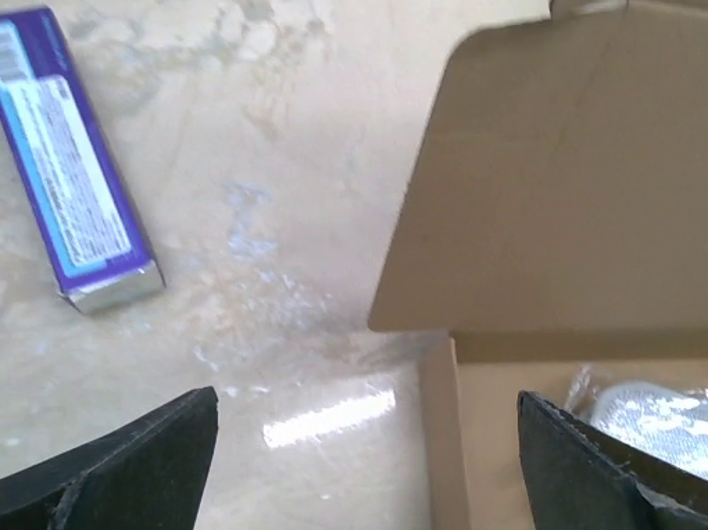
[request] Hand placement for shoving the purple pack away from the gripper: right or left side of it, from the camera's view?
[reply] Right.
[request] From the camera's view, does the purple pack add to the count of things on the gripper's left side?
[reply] Yes.
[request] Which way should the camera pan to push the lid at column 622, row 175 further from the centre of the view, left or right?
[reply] Left.
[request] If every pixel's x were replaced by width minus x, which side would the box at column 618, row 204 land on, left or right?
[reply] Left.
